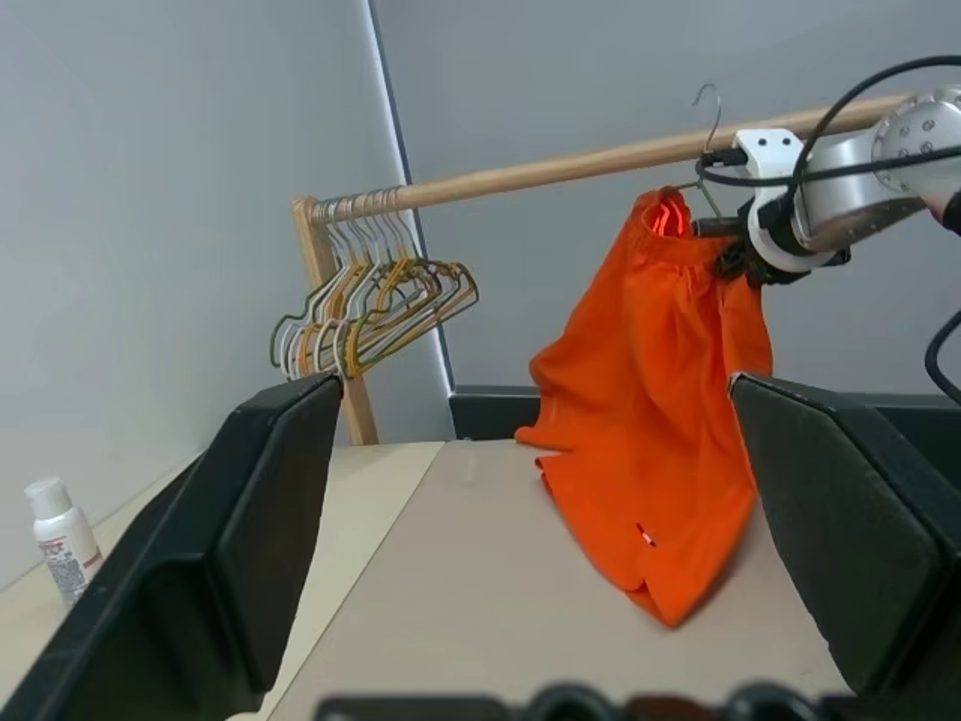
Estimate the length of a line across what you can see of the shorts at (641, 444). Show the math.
Physical size: about 26.3 cm
Edge pixels: (578, 541), (749, 281)
Size in the image = sqrt((749 - 578)^2 + (541 - 281)^2) = 311 px
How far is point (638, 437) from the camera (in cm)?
61.4
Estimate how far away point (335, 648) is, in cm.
45.3
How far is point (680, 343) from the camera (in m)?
0.544
